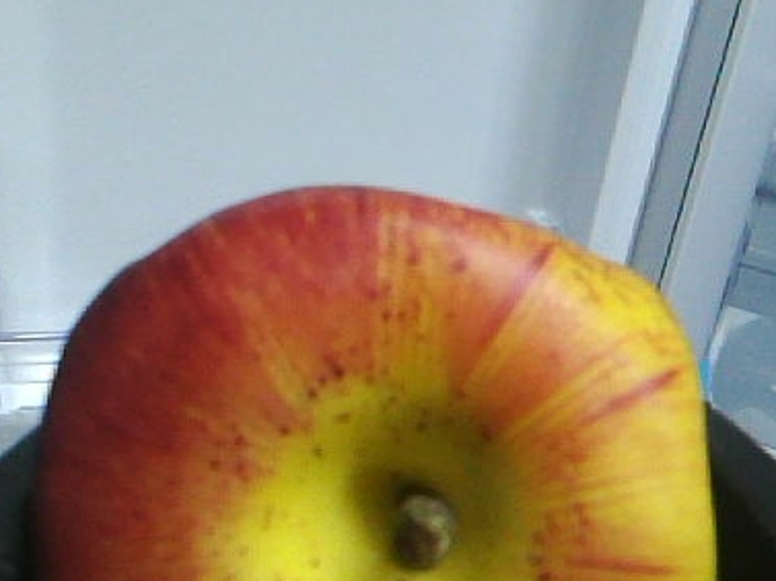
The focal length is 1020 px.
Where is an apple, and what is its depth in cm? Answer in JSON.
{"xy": [373, 472], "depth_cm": 9.0}
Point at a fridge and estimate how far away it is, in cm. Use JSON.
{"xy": [709, 13], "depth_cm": 45.4}
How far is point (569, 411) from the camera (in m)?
0.09
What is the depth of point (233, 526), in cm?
8.6
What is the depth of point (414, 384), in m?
0.09
